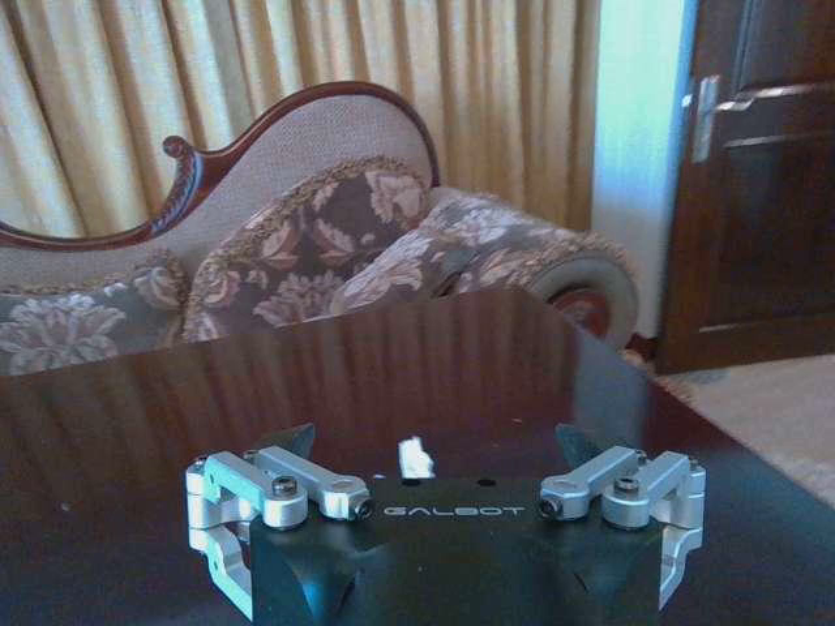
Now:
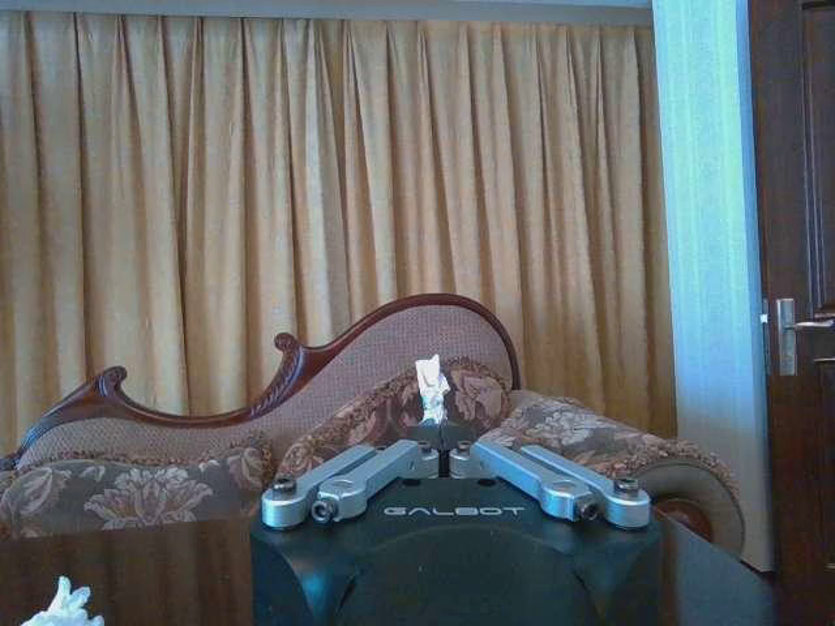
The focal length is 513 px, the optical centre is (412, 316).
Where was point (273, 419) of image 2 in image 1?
[178, 234]
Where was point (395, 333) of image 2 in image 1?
[302, 130]
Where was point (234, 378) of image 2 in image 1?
[128, 191]
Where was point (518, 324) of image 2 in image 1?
[438, 112]
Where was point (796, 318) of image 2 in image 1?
[718, 99]
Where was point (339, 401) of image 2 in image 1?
[248, 210]
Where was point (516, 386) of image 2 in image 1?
[435, 182]
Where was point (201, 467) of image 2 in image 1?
[107, 291]
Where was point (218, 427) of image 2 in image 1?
[117, 247]
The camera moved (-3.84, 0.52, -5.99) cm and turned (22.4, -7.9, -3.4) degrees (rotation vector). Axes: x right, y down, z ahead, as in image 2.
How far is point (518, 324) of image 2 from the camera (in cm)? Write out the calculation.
Match in image 1: (438, 112)
Lens distortion: small
With the camera's turn undone = (438, 112) rotated by (-22.4, 7.9, 3.4) degrees = (512, 325)
Shift in x = 512 − 518 = -6 px, too small to triangulate
Depth ≈ 241.5 cm
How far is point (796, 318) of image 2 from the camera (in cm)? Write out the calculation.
Match in image 1: (718, 99)
Lens distortion: small
With the camera's turn undone = (718, 99) rotated by (-22.4, 7.9, 3.4) degrees = (801, 322)
Shift in x = 801 − 796 = 5 px, too small to triangulate
Depth ≈ 155.8 cm
